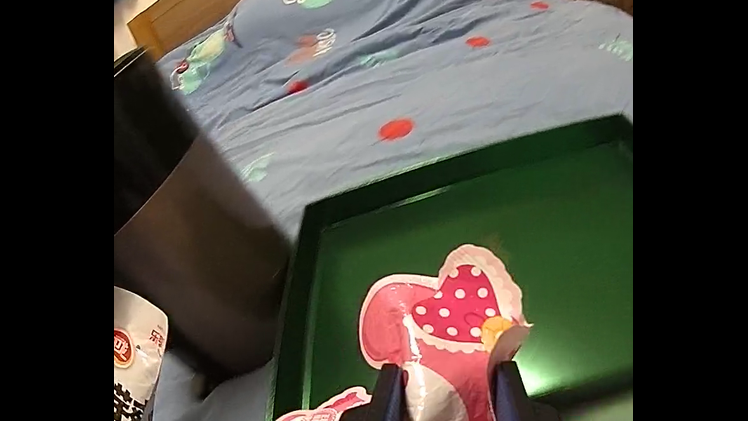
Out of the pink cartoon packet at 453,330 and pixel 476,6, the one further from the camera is pixel 476,6.
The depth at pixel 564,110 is 36.2 centimetres.
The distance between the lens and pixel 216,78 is 117.2 centimetres.
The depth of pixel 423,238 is 30.1 centimetres.
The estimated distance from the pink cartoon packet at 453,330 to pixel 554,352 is 11.3 centimetres.
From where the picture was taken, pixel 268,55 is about 108.3 centimetres away.
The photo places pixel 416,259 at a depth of 28.6 centimetres.
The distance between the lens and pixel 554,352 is 18.8 centimetres.
